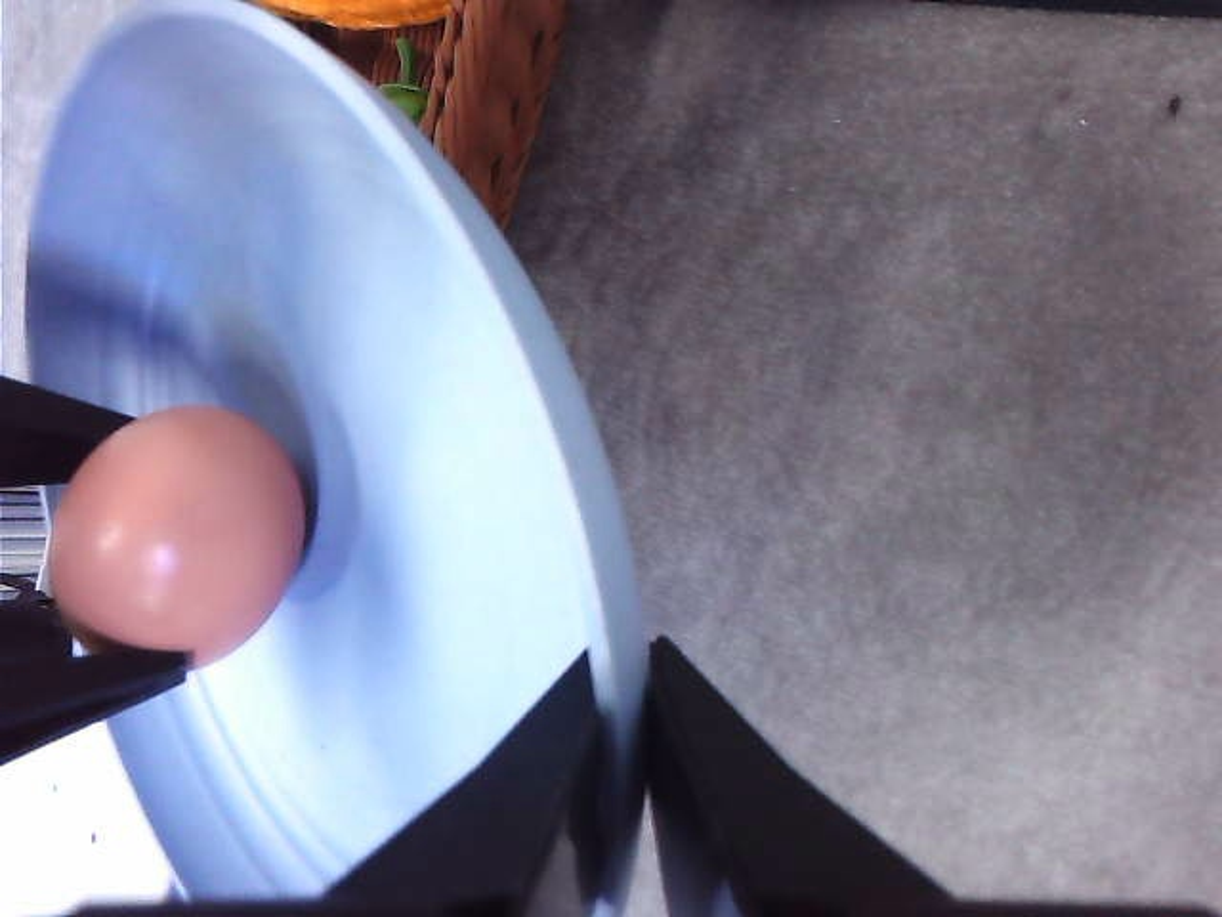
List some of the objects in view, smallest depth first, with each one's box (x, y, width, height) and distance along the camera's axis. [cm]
brown wicker basket: [298, 0, 267, 225]; 24.4 cm
green pepper: [380, 38, 48, 86]; 28.3 cm

